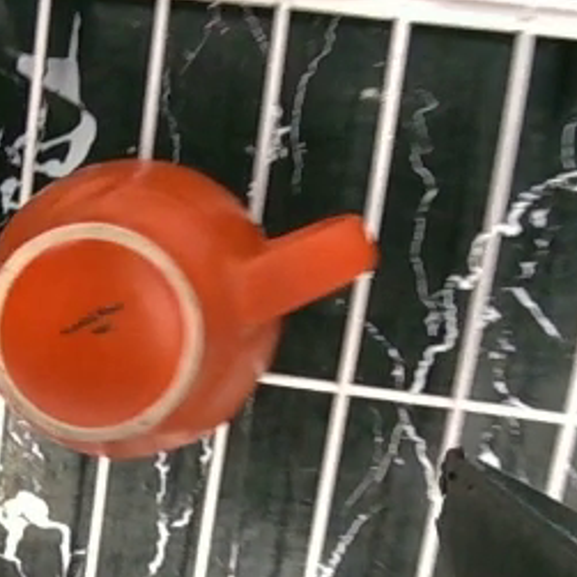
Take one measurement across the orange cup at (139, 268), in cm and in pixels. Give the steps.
True span ≈ 5.5 cm
Opposite edges: (52, 185), (256, 380)
Apparent span = √((256 − 52)² + (380 − 185)²) = 282 px
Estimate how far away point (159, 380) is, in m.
0.155
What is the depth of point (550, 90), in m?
0.237
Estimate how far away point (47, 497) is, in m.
0.267
